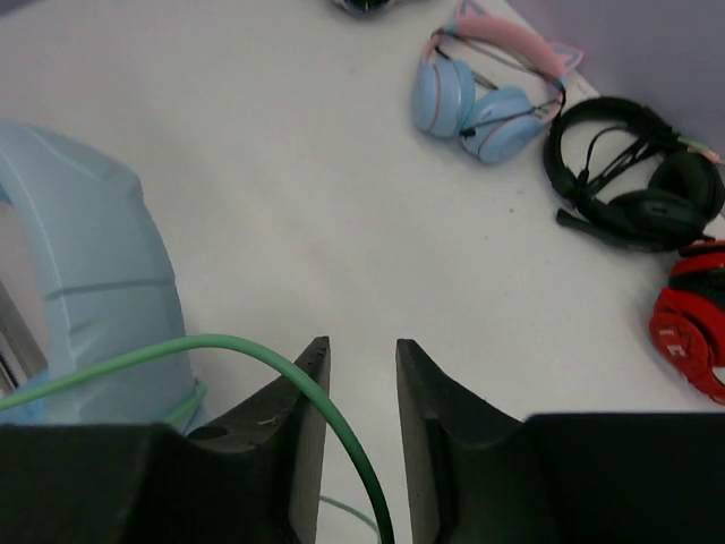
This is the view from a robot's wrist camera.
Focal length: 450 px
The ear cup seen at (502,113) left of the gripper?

No

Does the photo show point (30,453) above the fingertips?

No

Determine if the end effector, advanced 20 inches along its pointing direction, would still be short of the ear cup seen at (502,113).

No

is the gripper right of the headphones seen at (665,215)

No

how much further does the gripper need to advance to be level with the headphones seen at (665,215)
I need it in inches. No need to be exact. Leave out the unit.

10

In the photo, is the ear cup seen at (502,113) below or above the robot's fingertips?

Above

